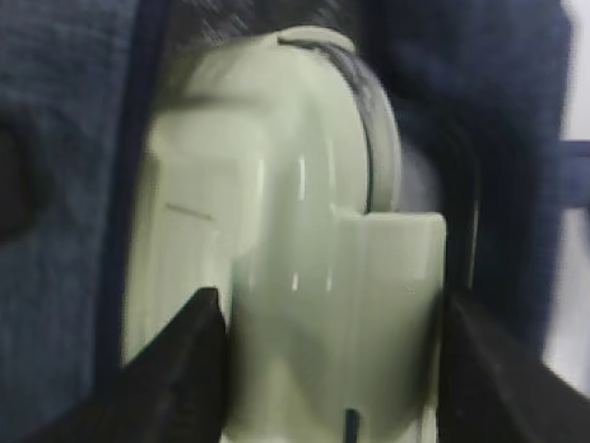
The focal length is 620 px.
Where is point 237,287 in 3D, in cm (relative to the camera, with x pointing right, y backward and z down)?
(-1.0, -11.1, 1.2)

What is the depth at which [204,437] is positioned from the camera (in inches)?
4.01

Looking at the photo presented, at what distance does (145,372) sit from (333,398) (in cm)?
3.2

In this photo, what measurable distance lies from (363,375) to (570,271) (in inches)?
8.23

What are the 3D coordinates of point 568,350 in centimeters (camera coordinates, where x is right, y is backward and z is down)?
(12.4, -27.9, 5.8)

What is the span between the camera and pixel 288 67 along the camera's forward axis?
0.109m

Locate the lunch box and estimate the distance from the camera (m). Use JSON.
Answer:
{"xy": [309, 273], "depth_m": 0.103}

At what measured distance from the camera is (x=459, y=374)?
0.100 metres

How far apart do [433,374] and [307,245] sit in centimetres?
3.5

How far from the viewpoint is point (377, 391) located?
0.341 feet

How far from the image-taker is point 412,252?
0.101m

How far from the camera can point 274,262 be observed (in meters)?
0.105

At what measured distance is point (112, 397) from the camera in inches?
3.33

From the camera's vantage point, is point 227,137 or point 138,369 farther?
point 227,137

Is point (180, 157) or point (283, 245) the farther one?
point (180, 157)

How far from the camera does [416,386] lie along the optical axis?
0.355ft

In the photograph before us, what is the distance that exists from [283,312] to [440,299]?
2.8cm
